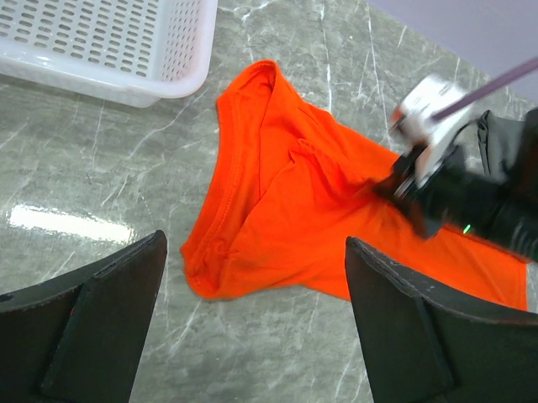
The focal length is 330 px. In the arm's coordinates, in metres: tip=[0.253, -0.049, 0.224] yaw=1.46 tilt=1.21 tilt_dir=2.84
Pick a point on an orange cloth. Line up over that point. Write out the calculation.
Orange cloth: pixel (290, 193)
Spot straight below the gripper: (168, 273)
Offset right in the image ~ 0.133 m
Offset up in the image ~ 0.100 m
Image right, in the arm's axes = (cos(yaw), sin(yaw)) = (cos(1.46), sin(1.46)) = (0.111, 0.994)
Image up, in the arm's axes = (-sin(yaw), cos(yaw)) = (-0.994, 0.111)
Move = offset right * image right + offset up * image up = 0.133 * (0.111, 0.994) + 0.100 * (-0.994, 0.111) = (-0.085, 0.143) m
Target = tip + move = (0.253, -0.049) + (-0.085, 0.143) = (0.168, 0.094) m
Length of the move = sqrt((-0.085)**2 + 0.143**2) = 0.166 m
Already lined up (within 0.02 m)? 0.166 >= 0.02, so no
